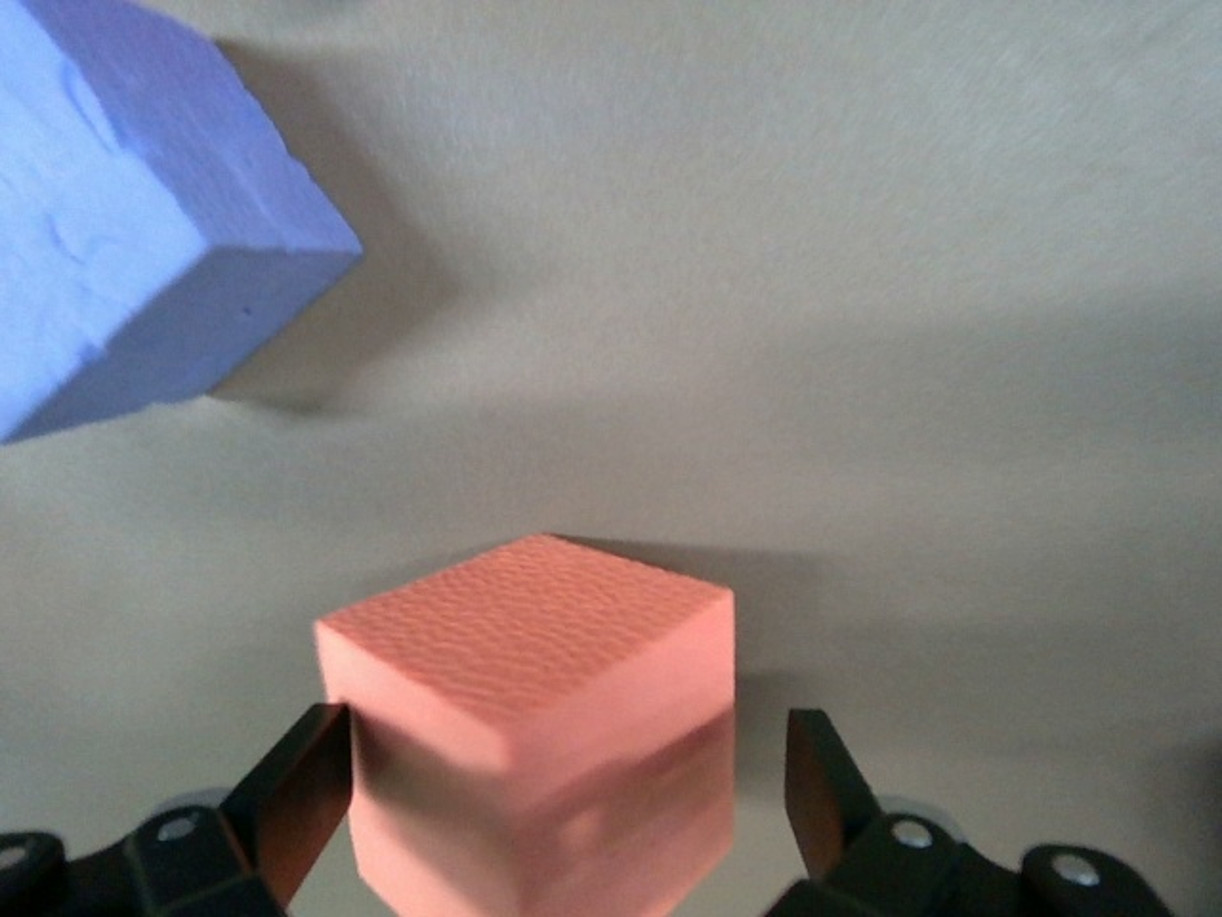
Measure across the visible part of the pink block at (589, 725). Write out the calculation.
Real size ≈ 7.7 cm
Edges: (358, 725), (732, 725)
Size in pixels = 732 - 358 = 374 px
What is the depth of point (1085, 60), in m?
0.143
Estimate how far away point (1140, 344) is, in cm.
15.5
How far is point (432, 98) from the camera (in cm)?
16.1
